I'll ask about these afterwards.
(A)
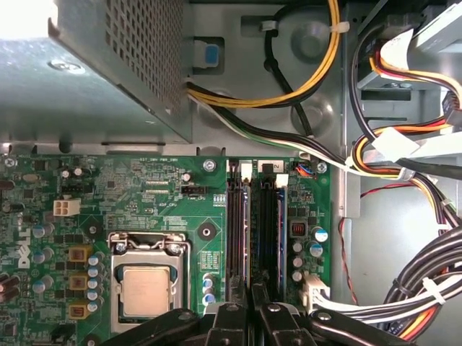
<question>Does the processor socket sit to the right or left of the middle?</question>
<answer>left</answer>
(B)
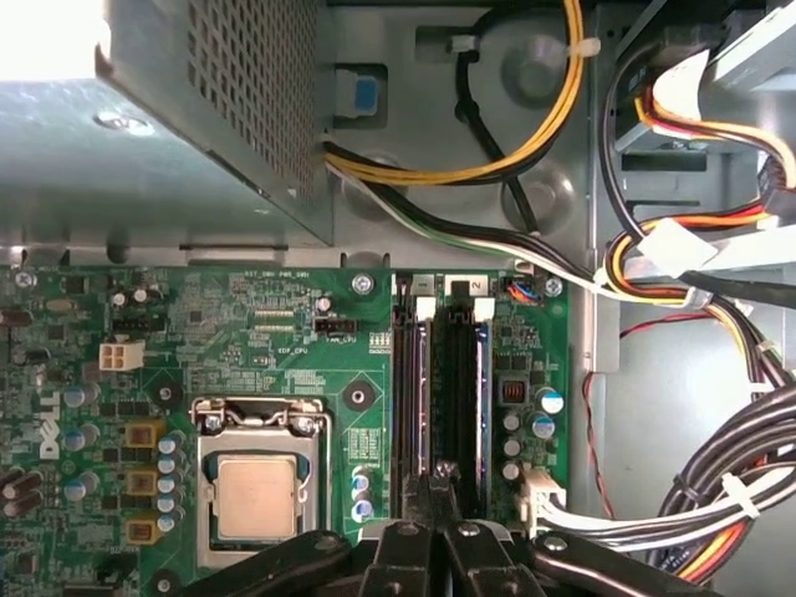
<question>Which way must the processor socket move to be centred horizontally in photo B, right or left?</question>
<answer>right</answer>
